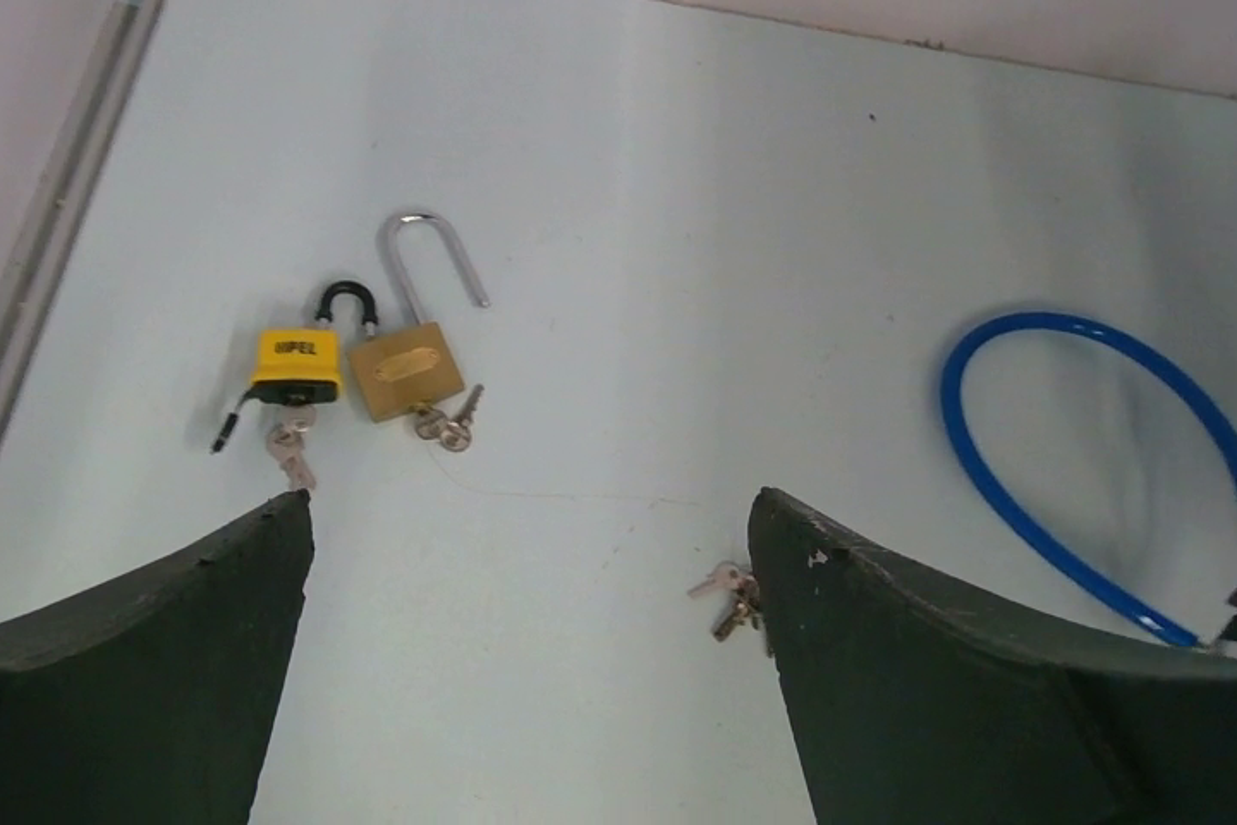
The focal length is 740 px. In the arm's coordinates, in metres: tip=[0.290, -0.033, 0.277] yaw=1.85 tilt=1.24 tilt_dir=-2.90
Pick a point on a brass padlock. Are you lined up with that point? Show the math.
Brass padlock: pixel (406, 366)
Spot straight below the gripper: (488, 626)
Error right in the image ≈ -0.051 m
Error up in the image ≈ 0.144 m
Image right, in the arm's axes = (cos(yaw), sin(yaw)) = (cos(1.85), sin(1.85)) = (-0.276, 0.961)
Image up, in the arm's axes = (-sin(yaw), cos(yaw)) = (-0.961, -0.276)
Move = error right × image right + error up × image up = -0.051 × (-0.276, 0.961) + 0.144 × (-0.961, -0.276) = (-0.124, -0.089) m
Goal = tip + move = (0.290, -0.033) + (-0.124, -0.089) = (0.166, -0.122) m
Distance to move = √((-0.124)² + (-0.089)²) = 0.153 m
Lined up (within 0.02 m)? 0.153 ≥ 0.02, so no
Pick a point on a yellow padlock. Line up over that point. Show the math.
Yellow padlock: pixel (294, 365)
Spot straight below the gripper: (488, 626)
Error right in the image ≈ -0.111 m
Error up in the image ≈ 0.136 m
Image right, in the arm's axes = (cos(yaw), sin(yaw)) = (cos(1.85), sin(1.85)) = (-0.276, 0.961)
Image up, in the arm's axes = (-sin(yaw), cos(yaw)) = (-0.961, -0.276)
Move = error right × image right + error up × image up = -0.111 × (-0.276, 0.961) + 0.136 × (-0.961, -0.276) = (-0.100, -0.144) m
Goal = tip + move = (0.290, -0.033) + (-0.100, -0.144) = (0.190, -0.177) m
Distance to move = √((-0.100)² + (-0.144)²) = 0.175 m
Lined up to begin with (within 0.02 m)? 0.175 ≥ 0.02, so no
